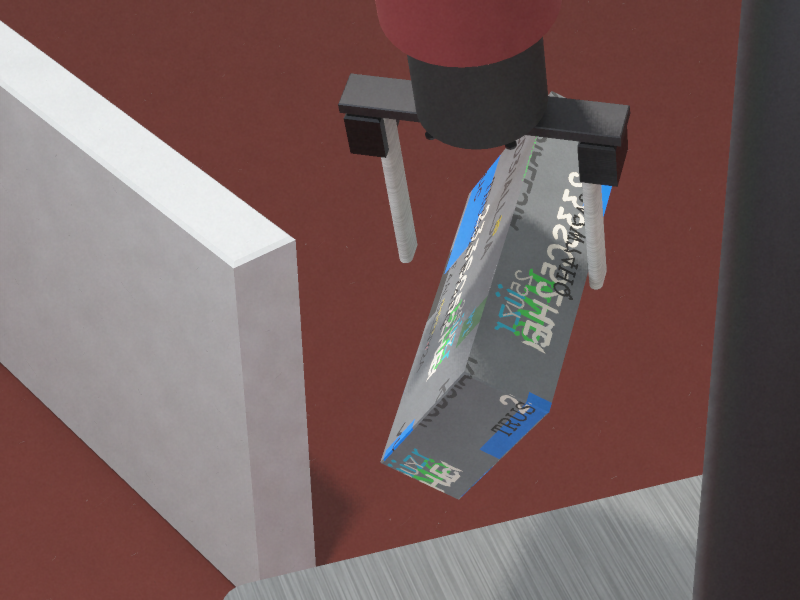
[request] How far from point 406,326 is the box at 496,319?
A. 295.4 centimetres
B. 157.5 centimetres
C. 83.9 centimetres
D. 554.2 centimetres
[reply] B. 157.5 centimetres
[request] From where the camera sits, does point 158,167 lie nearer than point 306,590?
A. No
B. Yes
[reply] A. No
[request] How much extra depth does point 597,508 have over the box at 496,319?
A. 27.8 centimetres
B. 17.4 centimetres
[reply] A. 27.8 centimetres
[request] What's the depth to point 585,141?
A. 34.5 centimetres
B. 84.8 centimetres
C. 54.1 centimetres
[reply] B. 84.8 centimetres
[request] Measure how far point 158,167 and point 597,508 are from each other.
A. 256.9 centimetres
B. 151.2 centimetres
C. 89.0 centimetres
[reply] C. 89.0 centimetres
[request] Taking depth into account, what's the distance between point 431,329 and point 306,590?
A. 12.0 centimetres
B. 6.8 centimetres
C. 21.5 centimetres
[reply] C. 21.5 centimetres
